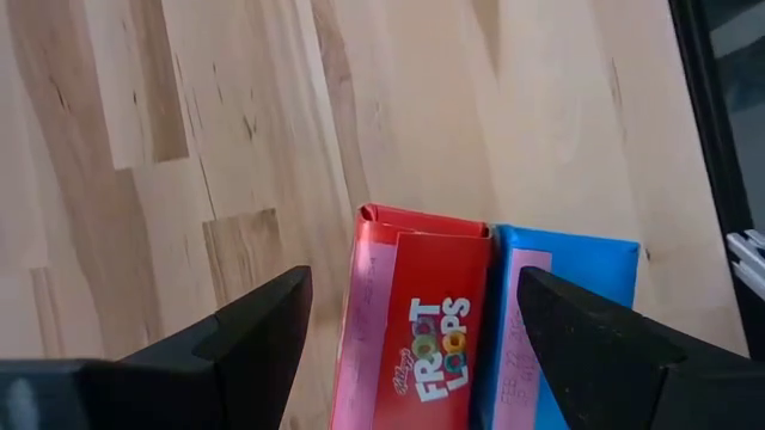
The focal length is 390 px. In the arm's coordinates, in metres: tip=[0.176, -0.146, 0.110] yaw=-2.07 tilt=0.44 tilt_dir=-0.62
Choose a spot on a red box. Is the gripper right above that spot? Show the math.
Red box: pixel (421, 252)
Going straight down, the gripper lands at: (420, 285)
Error right in the image ≈ 0.001 m
Error up in the image ≈ 0.009 m
Image right, in the arm's axes = (cos(yaw), sin(yaw)) = (cos(-2.07), sin(-2.07)) = (-0.479, -0.878)
Image up, in the arm's axes = (-sin(yaw), cos(yaw)) = (0.878, -0.479)
Move = error right × image right + error up × image up = 0.001 × (-0.479, -0.878) + 0.009 × (0.878, -0.479) = (0.007, -0.005) m
Goal = tip + move = (0.176, -0.146) + (0.007, -0.005) = (0.183, -0.151) m
Distance to move = √(0.007² + (-0.005)²) = 0.009 m
Lined up (within 0.02 m)? 0.009 < 0.02, so yes
